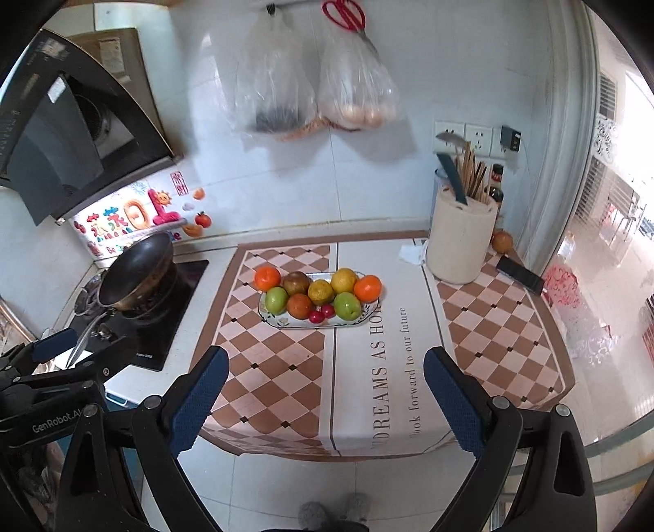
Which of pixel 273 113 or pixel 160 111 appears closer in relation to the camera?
pixel 273 113

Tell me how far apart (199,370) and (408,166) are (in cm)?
67.5

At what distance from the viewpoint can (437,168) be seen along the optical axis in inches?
23.58

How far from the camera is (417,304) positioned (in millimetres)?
555

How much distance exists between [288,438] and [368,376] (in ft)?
0.65

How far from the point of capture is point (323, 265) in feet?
2.26

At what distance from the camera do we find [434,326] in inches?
19.87

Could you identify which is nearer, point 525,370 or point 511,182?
point 525,370

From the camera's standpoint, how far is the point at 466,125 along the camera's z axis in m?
0.49

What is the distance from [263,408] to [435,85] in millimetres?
808

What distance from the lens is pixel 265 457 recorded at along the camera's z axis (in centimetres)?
96.2

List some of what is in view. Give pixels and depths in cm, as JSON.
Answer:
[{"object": "oval floral-rimmed ceramic plate", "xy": [339, 323], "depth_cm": 53.1}]

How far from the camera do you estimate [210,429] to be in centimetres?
42.8

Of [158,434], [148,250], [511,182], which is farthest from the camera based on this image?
[148,250]

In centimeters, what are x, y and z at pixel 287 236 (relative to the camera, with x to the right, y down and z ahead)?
(-11.9, -13.1, 78.1)

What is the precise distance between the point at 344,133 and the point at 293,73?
0.691 feet

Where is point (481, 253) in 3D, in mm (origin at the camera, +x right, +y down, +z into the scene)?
(365, -56, 506)

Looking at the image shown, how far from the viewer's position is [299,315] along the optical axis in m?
0.53
